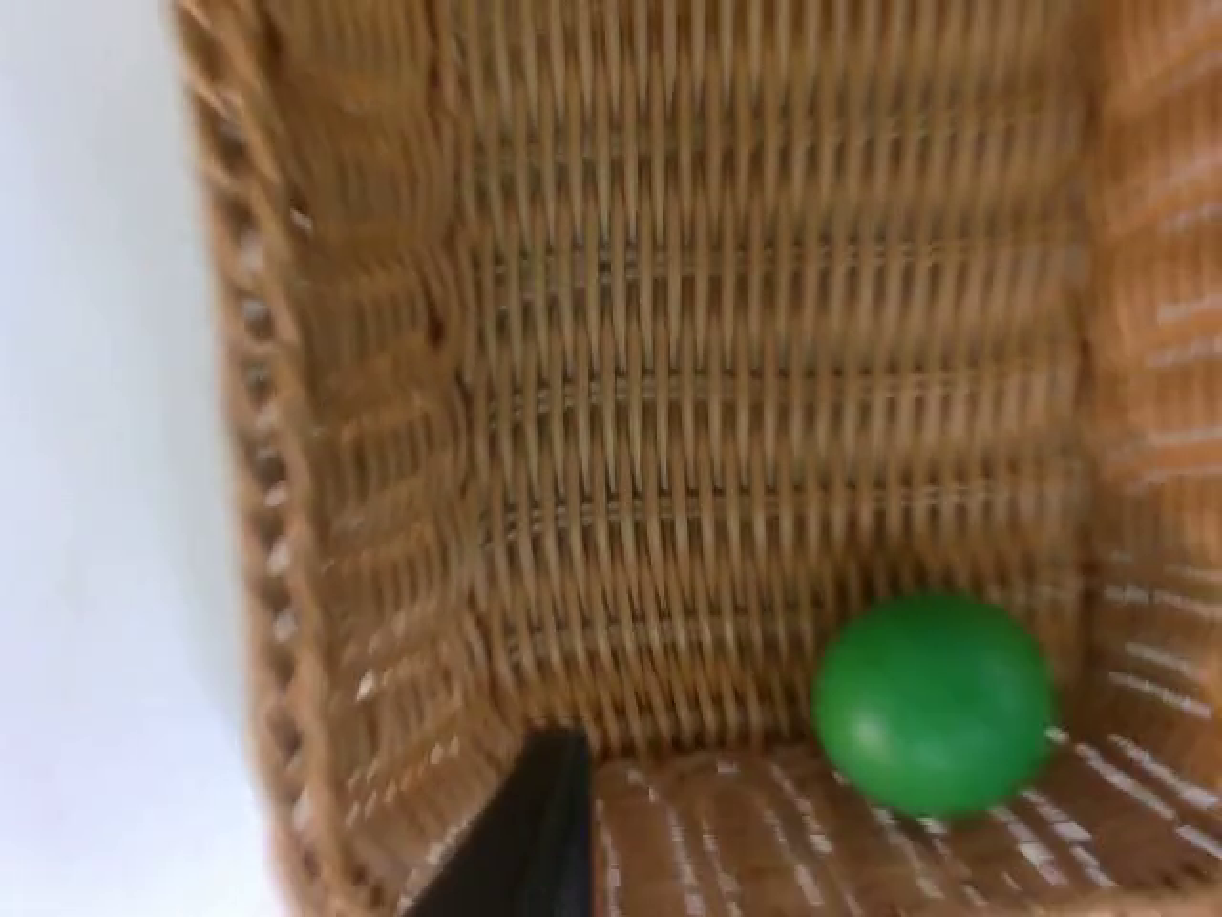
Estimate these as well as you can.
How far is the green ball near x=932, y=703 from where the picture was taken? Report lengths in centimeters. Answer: That's 21 centimeters.
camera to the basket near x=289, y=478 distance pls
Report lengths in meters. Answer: Depth: 0.20 meters.
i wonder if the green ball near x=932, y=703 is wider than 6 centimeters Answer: no
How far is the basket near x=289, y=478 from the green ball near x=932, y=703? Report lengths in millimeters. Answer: I get 117 millimeters.
